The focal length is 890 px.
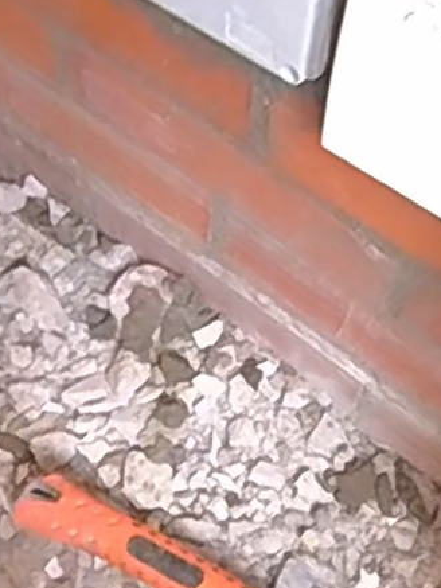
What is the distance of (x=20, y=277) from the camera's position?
0.62 meters

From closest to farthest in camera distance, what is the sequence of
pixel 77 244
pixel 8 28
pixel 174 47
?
pixel 174 47 → pixel 8 28 → pixel 77 244

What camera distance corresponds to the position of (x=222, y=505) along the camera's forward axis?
562 millimetres

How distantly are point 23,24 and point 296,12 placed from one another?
24.3cm

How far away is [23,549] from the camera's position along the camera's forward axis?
55.7 centimetres

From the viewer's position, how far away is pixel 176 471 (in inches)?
22.59

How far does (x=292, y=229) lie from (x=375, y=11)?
7.79 inches

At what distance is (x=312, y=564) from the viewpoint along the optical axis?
0.55 meters

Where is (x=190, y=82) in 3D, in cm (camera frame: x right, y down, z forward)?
(-1.5, -10.4, 44.5)

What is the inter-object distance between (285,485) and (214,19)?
1.020 feet

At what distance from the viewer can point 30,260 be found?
2.110 feet

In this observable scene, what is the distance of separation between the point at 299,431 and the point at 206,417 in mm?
63

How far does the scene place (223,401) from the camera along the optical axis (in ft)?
1.96

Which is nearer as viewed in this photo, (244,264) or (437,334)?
(437,334)

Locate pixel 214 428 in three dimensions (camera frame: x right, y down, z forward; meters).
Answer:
(-0.004, 0.090, 0.589)

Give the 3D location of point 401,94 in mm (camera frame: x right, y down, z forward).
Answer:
(65, -71, 321)

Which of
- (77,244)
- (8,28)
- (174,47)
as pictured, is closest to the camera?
(174,47)

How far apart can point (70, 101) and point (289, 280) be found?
6.82 inches

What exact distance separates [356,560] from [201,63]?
32.0 centimetres

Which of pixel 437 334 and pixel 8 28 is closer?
pixel 437 334

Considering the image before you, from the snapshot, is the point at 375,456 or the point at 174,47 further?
the point at 375,456

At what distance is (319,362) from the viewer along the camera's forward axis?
22.91 inches

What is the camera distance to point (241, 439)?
1.917 ft
